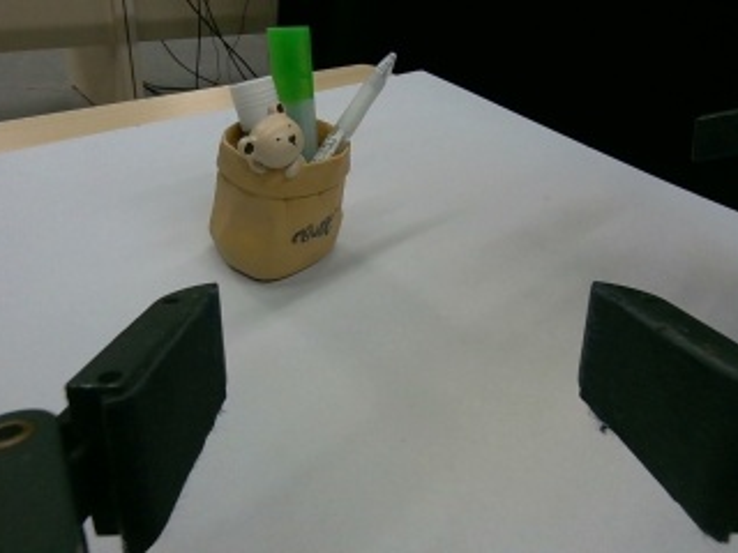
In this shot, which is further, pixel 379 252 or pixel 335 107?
pixel 335 107

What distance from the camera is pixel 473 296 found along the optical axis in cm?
33.3

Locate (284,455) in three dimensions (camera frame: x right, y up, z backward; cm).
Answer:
(-3.8, -8.0, -22.4)

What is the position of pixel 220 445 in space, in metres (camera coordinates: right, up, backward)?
(-0.066, -0.076, -0.222)

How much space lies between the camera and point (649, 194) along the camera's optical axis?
0.498 m

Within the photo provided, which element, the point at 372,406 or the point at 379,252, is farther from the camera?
the point at 379,252

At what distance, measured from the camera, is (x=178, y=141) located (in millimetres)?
427

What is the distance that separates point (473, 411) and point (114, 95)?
184.6cm

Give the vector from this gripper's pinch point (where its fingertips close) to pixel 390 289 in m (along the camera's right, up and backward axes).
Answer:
(0.006, -0.001, -0.211)

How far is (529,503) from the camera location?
8.90 inches

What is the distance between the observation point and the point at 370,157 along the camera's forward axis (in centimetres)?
46.3

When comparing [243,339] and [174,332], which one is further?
[243,339]

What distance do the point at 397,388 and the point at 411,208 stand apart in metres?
0.184

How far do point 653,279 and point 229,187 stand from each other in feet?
1.045

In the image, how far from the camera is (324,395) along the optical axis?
252mm

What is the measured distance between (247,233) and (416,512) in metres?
0.172

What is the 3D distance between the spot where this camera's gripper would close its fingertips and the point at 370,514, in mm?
134

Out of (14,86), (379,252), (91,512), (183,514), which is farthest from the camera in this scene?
(14,86)

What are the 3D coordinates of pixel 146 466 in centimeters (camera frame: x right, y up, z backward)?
(-3.0, -2.6, -6.8)

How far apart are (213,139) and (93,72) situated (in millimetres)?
1680

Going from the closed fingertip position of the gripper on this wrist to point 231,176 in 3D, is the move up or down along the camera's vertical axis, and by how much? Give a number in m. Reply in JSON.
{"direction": "up", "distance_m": 0.063}

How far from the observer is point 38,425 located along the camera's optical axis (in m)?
0.063

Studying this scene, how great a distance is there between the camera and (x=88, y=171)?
370mm

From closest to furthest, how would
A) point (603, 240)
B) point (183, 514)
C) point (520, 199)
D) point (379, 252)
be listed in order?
point (183, 514) < point (379, 252) < point (603, 240) < point (520, 199)

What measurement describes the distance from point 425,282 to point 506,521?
0.159 m

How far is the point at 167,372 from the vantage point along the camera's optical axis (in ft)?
0.244

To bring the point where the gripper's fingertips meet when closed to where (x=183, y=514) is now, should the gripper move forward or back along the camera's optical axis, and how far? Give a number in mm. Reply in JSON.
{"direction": "forward", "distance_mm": 83}
